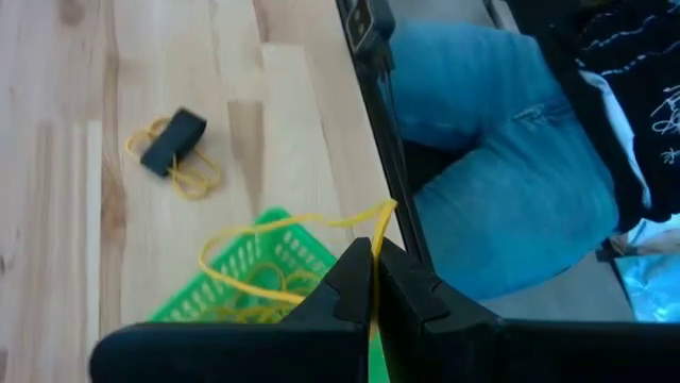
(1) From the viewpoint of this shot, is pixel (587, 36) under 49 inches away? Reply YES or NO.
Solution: YES
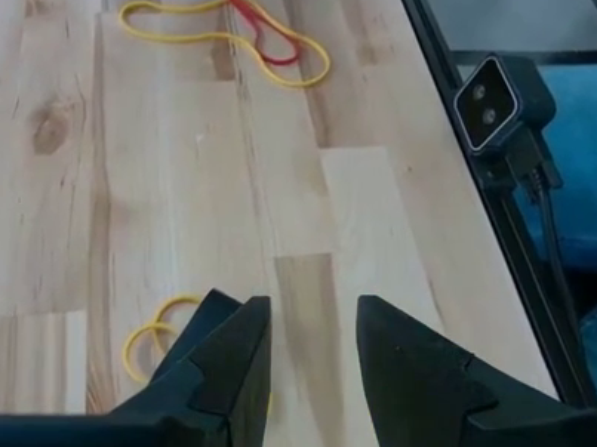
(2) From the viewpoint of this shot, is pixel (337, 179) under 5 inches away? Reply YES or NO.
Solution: NO
